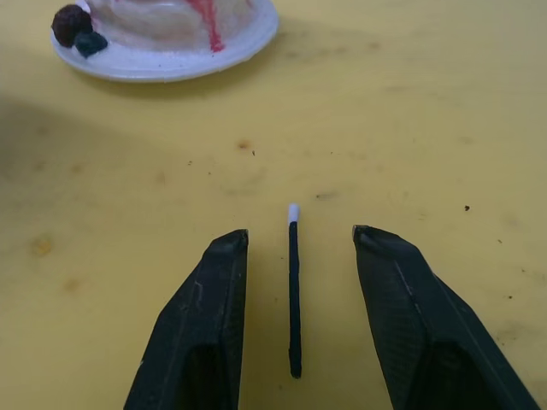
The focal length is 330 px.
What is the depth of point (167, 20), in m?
0.149
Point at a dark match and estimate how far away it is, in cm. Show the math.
Pixel: (292, 290)
Endpoints: (294, 203), (295, 377)
Size in pixels = sqrt((295 - 294)**2 + (377 - 203)**2) = 174 px
Physical size ~ 5.6 cm
Depth = focal length * physical size / size in pixels = 330 * 5.6 / 174 = 10.6 cm
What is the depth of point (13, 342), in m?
0.089
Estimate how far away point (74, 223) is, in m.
0.113
